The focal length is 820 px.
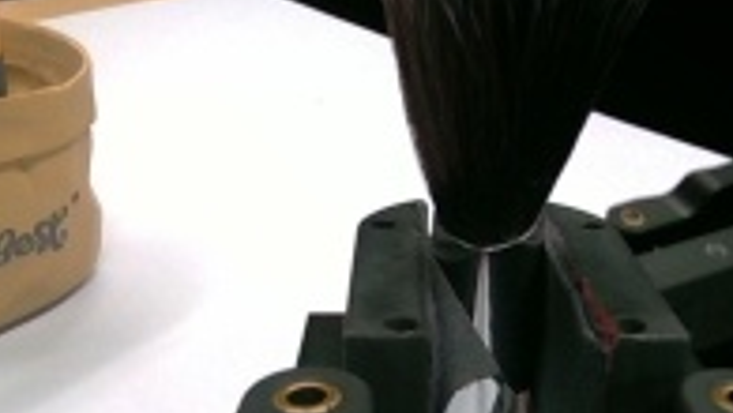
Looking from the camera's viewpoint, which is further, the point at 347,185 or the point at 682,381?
the point at 347,185

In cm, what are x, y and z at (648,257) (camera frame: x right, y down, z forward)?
(5.5, 1.0, 15.6)

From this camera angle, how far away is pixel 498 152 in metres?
0.09

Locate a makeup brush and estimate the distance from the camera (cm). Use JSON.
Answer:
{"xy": [516, 24], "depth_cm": 7.8}

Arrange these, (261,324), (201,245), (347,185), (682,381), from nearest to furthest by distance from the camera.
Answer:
(682,381) → (261,324) → (201,245) → (347,185)

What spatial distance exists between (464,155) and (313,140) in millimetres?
320

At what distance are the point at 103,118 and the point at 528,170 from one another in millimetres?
337

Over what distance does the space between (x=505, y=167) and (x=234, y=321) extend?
0.20m

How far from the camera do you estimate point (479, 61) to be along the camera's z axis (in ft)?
0.26

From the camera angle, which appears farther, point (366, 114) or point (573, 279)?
point (366, 114)

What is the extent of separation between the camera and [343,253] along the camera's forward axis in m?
0.32

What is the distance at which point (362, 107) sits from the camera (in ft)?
1.47

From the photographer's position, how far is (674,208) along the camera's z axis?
0.17 metres

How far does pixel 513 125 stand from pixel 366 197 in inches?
11.03

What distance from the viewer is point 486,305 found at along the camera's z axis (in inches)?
3.62

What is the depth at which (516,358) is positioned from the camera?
3.80 inches

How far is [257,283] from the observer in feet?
0.97

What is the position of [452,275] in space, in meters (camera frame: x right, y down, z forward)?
(0.010, 0.008, 0.092)
